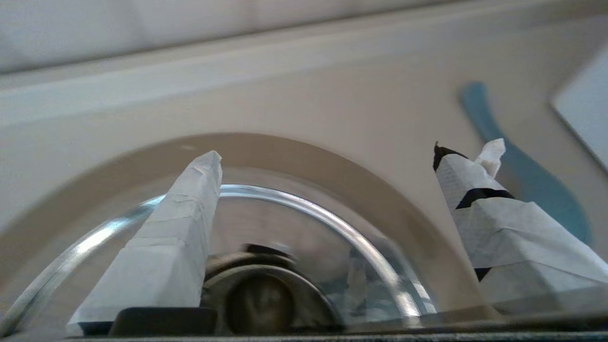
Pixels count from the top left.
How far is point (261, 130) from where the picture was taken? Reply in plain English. Point (261, 130) appears at a camera distance of 227 mm.
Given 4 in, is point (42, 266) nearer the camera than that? no
